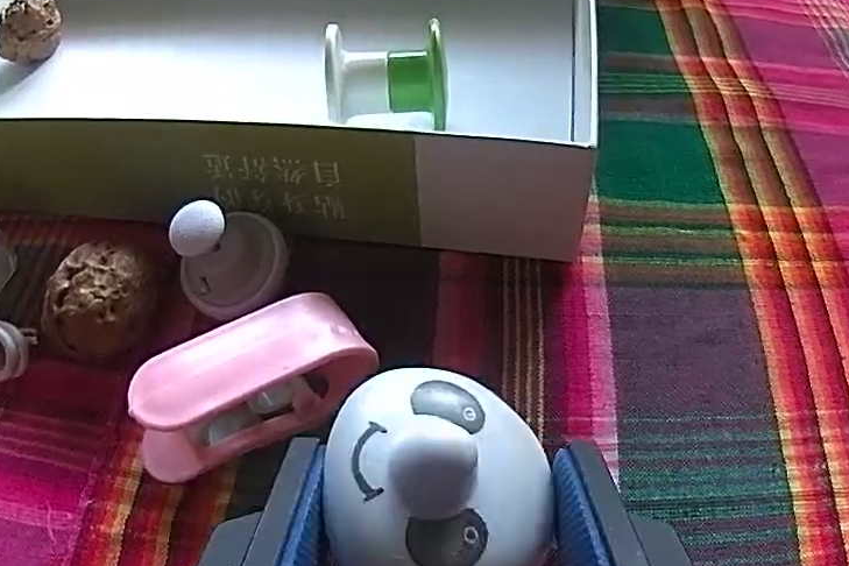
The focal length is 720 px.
in this photo, which way does the pink holder near (238, 389) have to slide to end up at the walnut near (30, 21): right or left?
left

which way should the green box near (179, 84) move sideways to be horizontally centered in the image? one word please.
right

Taking the green box near (179, 84) as the reference, is the pink holder near (238, 389) closer or farther from the camera's point of view?
closer

The walnut is staying where it is; to get the pink holder near (238, 389) there, must it go farther from the camera or closer to it?
farther

